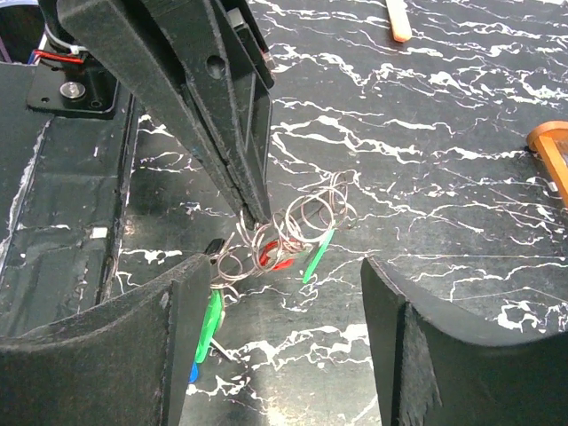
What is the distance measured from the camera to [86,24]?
146mm

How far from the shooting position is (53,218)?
0.297m

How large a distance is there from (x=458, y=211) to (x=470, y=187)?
40mm

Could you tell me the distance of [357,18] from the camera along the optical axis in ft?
1.703

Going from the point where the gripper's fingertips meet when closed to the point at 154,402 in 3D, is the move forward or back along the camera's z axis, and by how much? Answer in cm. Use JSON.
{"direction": "back", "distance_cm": 5.8}

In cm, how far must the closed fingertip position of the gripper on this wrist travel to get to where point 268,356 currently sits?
14.7

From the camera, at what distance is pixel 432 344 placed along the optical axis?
0.067m

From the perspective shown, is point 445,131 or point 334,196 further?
point 445,131

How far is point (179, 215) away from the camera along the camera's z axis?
31.6cm

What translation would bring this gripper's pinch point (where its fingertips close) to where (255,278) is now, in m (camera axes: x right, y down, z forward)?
(-0.022, 0.031, 0.150)

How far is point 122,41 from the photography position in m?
0.153

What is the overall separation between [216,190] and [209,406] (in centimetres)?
16.8

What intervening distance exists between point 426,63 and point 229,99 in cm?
41.7

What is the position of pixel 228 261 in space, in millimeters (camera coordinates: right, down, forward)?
(-42, 37, 300)

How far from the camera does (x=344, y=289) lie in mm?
307

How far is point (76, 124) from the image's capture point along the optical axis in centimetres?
34.6

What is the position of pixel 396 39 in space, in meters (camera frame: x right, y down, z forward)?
(0.150, -0.230, 0.504)

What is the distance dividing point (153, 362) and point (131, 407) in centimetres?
1.3

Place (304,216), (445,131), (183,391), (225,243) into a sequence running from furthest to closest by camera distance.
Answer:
(445,131), (304,216), (225,243), (183,391)

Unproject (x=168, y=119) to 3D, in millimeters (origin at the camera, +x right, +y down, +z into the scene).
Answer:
(-52, -42, 175)

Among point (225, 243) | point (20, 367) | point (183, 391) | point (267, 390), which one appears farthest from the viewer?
point (225, 243)

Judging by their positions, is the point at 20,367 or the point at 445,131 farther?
the point at 445,131

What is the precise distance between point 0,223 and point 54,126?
9.9 cm

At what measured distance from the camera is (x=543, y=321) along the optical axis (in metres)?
0.326

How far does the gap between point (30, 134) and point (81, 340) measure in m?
0.324

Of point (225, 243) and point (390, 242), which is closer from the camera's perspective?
point (225, 243)

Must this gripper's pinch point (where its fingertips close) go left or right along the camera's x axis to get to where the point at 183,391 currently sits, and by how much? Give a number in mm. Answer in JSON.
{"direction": "left", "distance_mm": 30}
